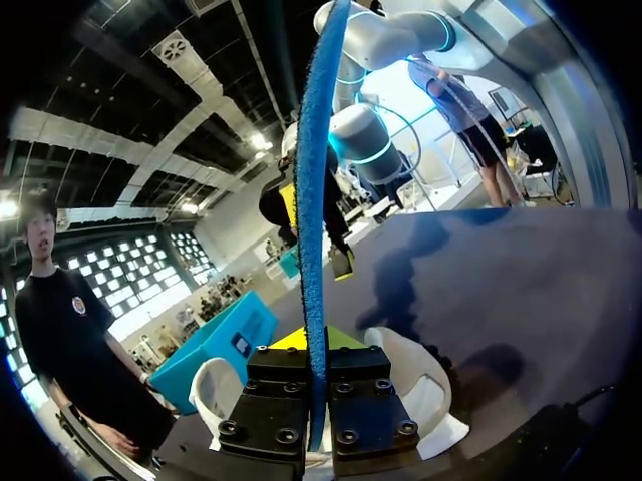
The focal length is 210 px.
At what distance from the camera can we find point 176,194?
6.818 metres

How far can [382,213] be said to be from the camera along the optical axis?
12.353 feet

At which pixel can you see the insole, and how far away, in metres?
(313, 199), 0.061 metres

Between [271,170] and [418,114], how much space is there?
7368mm

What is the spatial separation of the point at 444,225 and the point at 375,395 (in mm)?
510

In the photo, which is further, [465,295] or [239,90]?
[239,90]

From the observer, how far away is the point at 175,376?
1.080 ft

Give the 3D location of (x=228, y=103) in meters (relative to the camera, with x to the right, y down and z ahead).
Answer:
(-2.608, -4.063, 4.667)

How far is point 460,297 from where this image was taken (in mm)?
237

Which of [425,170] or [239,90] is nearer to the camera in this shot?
[425,170]

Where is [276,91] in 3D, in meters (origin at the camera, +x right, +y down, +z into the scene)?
(-1.391, -4.982, 5.449)

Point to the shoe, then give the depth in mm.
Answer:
(417, 376), 98 mm

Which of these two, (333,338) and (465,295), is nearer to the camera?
(333,338)

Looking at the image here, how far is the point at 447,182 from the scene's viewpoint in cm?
303.8

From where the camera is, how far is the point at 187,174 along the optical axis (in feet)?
19.934

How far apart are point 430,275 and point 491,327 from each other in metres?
0.184

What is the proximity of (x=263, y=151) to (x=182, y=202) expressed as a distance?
3.995 metres

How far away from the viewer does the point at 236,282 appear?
802.6 cm

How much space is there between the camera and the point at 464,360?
0.153 meters
